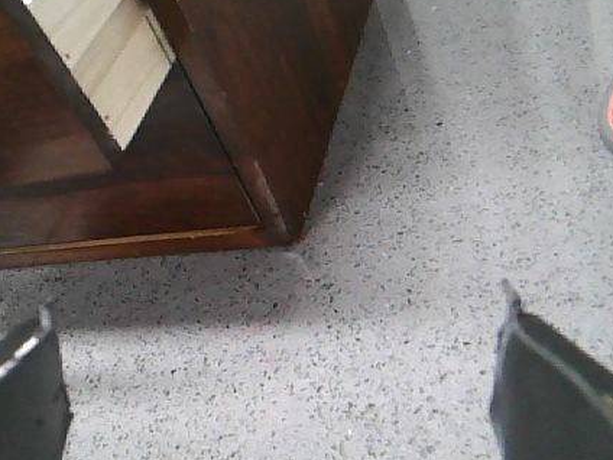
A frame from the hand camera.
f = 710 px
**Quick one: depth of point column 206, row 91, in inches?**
11.6 in, roughly.

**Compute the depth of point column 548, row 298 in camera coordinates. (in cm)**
It's about 28.8 cm away.

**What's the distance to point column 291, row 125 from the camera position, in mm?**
It's about 363 mm away.

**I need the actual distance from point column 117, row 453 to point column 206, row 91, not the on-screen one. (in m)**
Approximately 0.159 m.

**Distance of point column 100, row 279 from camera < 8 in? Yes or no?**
No.

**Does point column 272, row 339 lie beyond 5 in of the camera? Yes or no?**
Yes.

